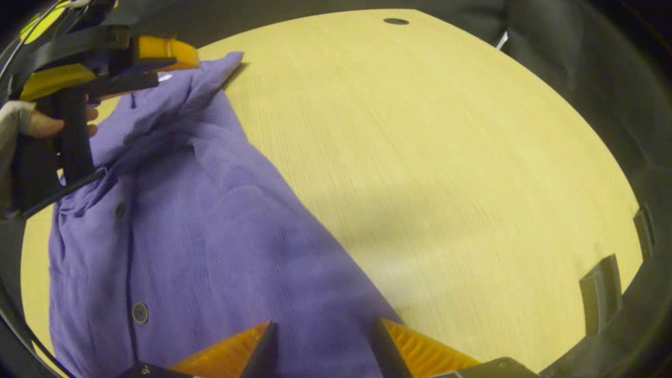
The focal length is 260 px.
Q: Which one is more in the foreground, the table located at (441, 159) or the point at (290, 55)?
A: The table located at (441, 159).
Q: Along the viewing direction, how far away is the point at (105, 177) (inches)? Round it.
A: 8 inches.
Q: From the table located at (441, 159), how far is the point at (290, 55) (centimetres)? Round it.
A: 31 centimetres.
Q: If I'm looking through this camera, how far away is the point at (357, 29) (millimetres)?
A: 412 millimetres.
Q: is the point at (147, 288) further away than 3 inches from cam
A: Yes.
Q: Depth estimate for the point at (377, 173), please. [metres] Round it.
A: 0.21 metres.
